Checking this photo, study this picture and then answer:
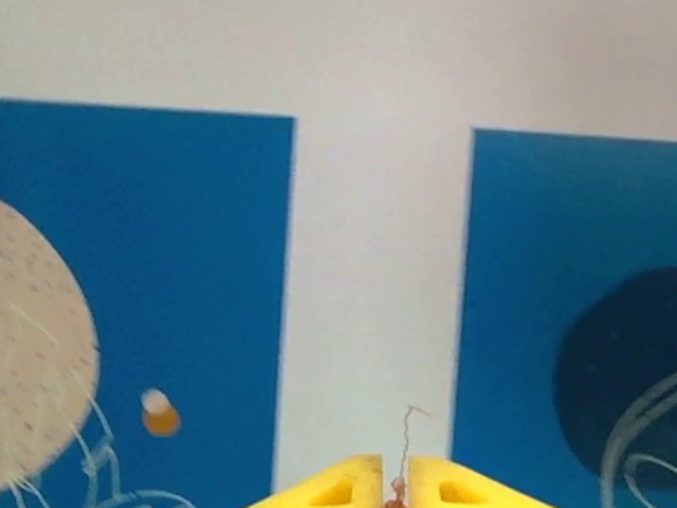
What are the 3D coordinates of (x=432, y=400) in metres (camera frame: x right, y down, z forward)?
(0.067, 0.103, 0.503)

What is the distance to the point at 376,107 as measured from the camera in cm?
49.2

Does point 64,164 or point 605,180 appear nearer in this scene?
point 605,180

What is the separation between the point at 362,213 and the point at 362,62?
104 millimetres

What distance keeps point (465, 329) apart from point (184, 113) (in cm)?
24.9

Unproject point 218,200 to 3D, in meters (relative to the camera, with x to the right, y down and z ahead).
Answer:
(-0.084, -0.038, 0.509)

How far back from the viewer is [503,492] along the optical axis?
3.14 inches

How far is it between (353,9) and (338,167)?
0.359ft

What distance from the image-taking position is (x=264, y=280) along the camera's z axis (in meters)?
0.510

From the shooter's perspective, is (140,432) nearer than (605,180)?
No

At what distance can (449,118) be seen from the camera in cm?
48.8

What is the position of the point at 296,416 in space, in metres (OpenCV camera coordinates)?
(-0.029, 0.115, 0.515)

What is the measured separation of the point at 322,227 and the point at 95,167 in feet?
0.549

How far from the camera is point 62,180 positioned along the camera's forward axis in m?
0.520

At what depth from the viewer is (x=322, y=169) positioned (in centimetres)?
50.0

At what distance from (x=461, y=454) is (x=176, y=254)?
9.70 inches

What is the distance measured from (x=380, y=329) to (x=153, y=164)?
0.198 meters

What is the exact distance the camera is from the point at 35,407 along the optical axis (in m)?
0.536

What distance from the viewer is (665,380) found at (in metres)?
0.484

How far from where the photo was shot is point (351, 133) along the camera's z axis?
1.626 ft
